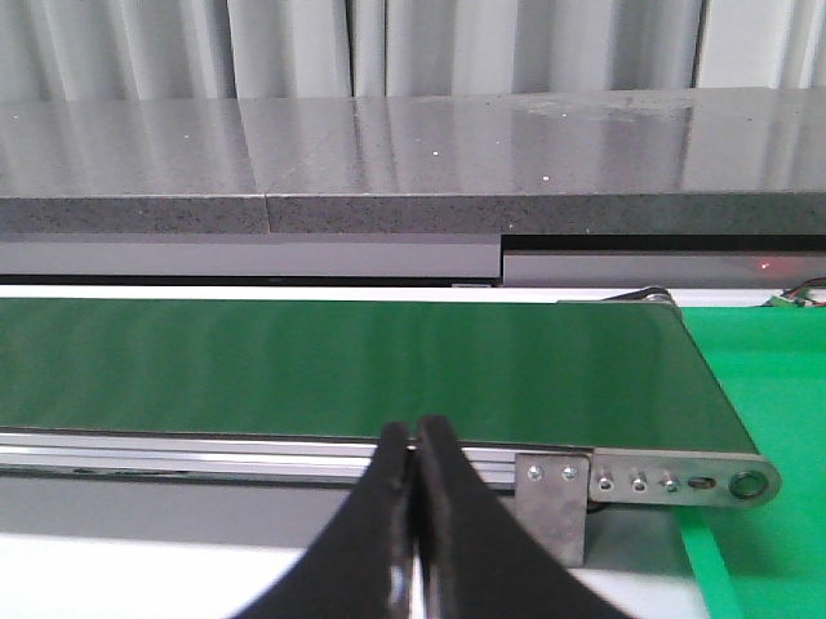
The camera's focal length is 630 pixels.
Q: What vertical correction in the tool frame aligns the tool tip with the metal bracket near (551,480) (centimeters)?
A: 11.0 down
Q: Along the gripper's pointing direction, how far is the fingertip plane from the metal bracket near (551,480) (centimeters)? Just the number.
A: 14.3
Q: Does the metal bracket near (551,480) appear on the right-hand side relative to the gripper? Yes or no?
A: yes
